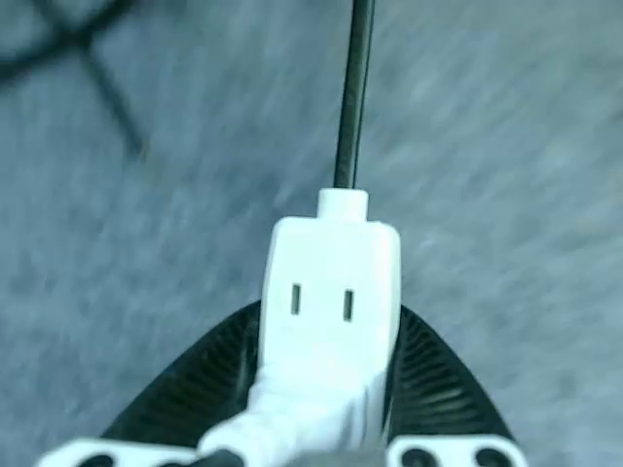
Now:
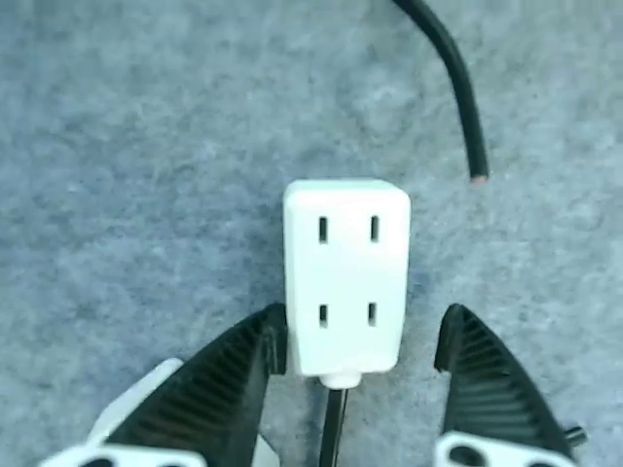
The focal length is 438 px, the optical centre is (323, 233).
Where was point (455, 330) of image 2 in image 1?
on the gripper
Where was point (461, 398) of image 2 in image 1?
on the gripper
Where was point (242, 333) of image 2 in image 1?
on the gripper
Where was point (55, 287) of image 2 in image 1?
out of view
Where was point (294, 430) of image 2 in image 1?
out of view
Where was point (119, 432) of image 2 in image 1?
on the gripper
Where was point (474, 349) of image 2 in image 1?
on the gripper
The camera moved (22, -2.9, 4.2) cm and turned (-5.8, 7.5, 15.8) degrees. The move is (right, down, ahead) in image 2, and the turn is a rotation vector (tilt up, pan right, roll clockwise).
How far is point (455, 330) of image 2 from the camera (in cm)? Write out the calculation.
Match in image 1: it moves with the camera, so can't triangulate
Estimated depth ~ 10.7 cm
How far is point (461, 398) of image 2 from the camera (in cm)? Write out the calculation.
Match in image 1: it moves with the camera, so can't triangulate
Estimated depth ~ 8.6 cm
